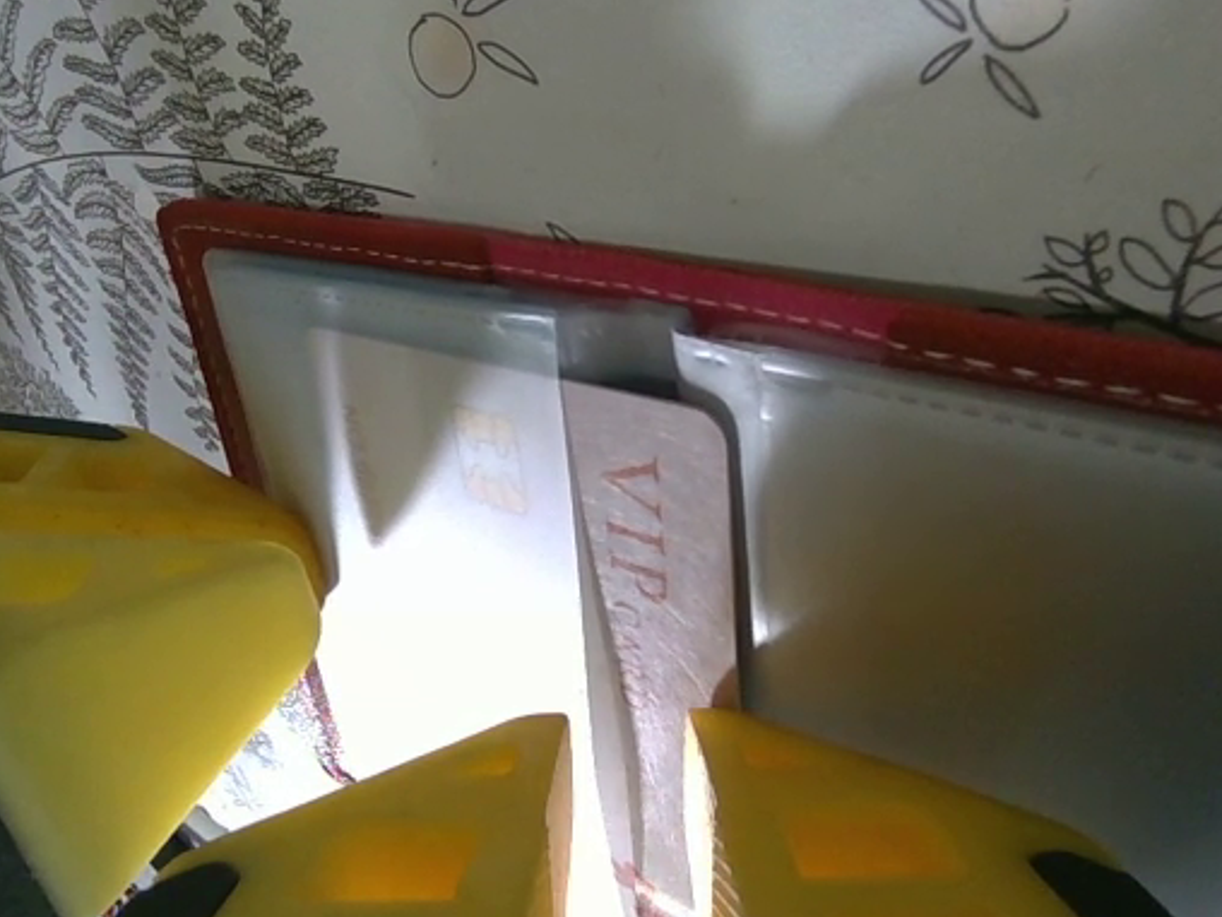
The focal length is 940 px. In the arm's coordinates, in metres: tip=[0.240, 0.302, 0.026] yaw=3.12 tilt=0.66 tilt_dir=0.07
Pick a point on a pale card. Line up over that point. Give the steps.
Pale card: at (648, 521)
Where the gripper would land: (665, 717)
Offset right in the image ≈ -0.003 m
Offset up in the image ≈ 0.024 m
Image right, in the arm's axes = (cos(yaw), sin(yaw)) = (cos(3.12), sin(3.12)) = (-1.000, 0.022)
Image up, in the arm's axes = (-sin(yaw), cos(yaw)) = (-0.022, -1.000)
Move = offset right · image right + offset up · image up = -0.003 · (-1.000, 0.022) + 0.024 · (-0.022, -1.000) = (0.002, -0.024) m
Target = tip + move = (0.240, 0.302) + (0.002, -0.024) = (0.242, 0.278) m
Length of the move = √(0.002² + (-0.024)²) = 0.024 m
Lined up to begin with (within 0.02 m)? 0.024 ≥ 0.02, so no
